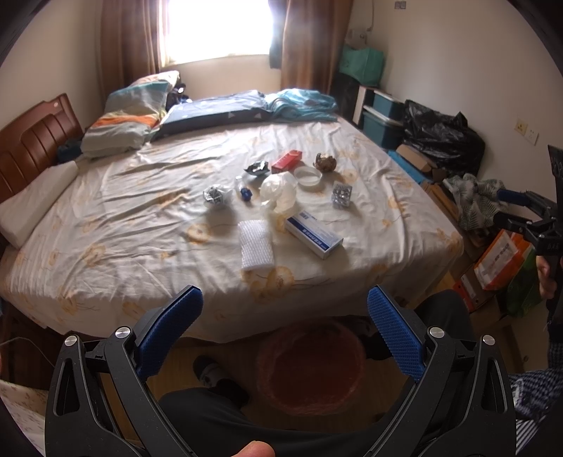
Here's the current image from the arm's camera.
The answer for where the red box at pixel (287, 161) is vertically in the image relative to the bubble-wrap roll is up.
Pushing the bubble-wrap roll to the red box at pixel (287, 161) moves it, in depth from the camera, farther
To get to the spot where the white-and-blue medicine box at pixel (314, 233) is, the bubble-wrap roll at pixel (256, 245) should go, by the camera's axes, 0.130 m to the right, 0.026 m up and 0.019 m forward.
